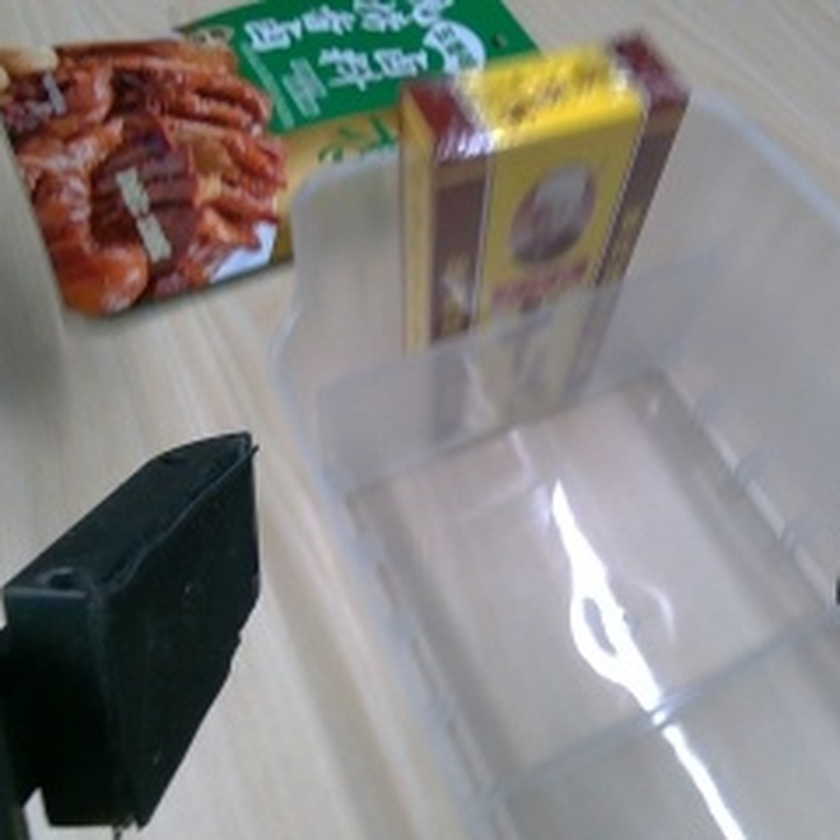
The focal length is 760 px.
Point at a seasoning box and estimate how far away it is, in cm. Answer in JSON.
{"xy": [540, 134], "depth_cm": 15.2}
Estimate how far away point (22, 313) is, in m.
0.27
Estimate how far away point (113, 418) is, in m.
0.25
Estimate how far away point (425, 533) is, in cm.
24.0
